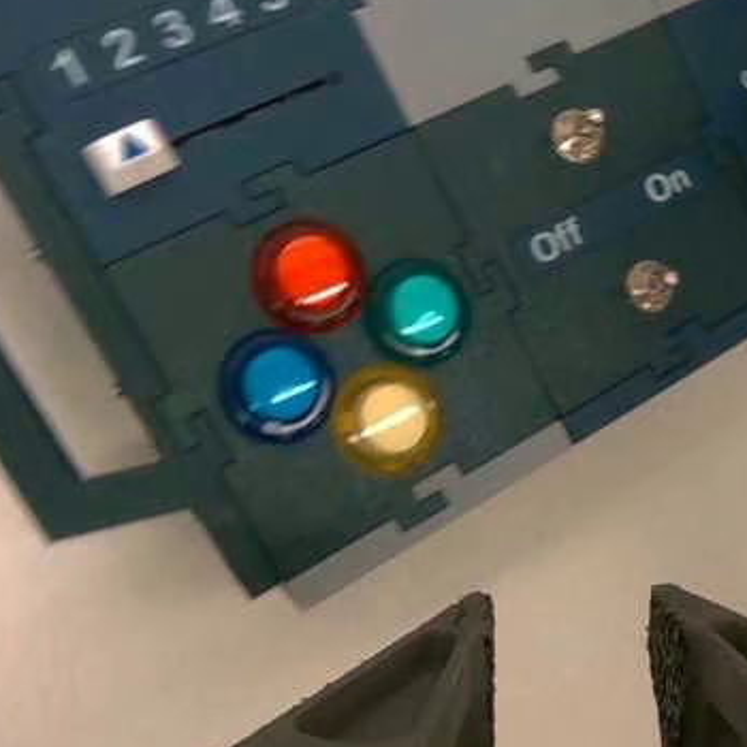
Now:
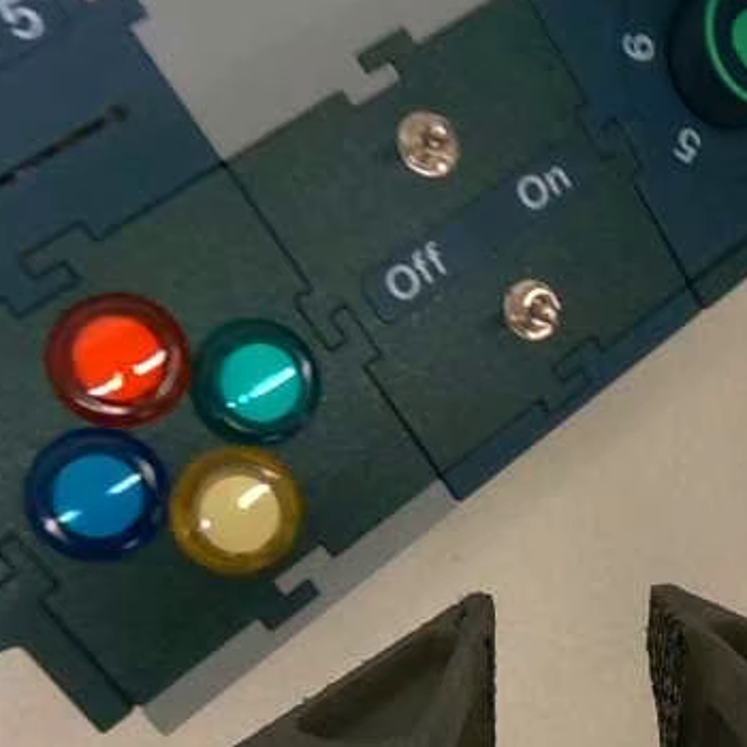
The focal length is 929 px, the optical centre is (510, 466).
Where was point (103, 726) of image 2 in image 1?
[252, 596]
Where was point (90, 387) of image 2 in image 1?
[285, 295]
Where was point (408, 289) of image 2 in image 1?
[549, 253]
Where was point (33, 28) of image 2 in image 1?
[279, 2]
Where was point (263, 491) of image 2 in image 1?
[412, 407]
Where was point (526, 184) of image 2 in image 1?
[653, 180]
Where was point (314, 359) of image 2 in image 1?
[466, 300]
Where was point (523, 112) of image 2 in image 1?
[656, 121]
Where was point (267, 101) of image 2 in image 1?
[452, 84]
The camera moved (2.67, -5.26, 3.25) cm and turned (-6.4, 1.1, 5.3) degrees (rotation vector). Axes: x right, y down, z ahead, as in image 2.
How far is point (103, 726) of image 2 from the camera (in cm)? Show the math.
Same point in image 1: (252, 596)
Lens distortion: small
Corrected for the turn = (252, 596) rotated by (6.4, -1.1, -5.3) degrees = (244, 516)
Parallax in y = 516 - 726 = -210 px
Pixels from centre = 516 - 466 = 50 px
Depth = (focal length × move down - pixels from centre × move ahead) / parallax = (929 × (-5.26) - 50 × 3.25) / (-210) = (-4886.54 - 162.5) / (-210) = -5049.04 / (-210) = 24.0 cm
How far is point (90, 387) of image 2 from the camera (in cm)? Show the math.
Same point in image 1: (285, 295)
Lens distortion: small
Corrected for the turn = (285, 295) rotated by (6.4, -1.1, -5.3) degrees = (240, 207)
Parallax in y = 207 - 387 = -180 px
Pixels from centre = 207 - 466 = -259 px
Depth = (focal length × move down - pixels from centre × move ahead) / parallax = (929 × (-5.26) - (-259) × 3.25) / (-180) = (-4886.54 - (-841.75)) / (-180) = -4044.79 / (-180) = 22.5 cm
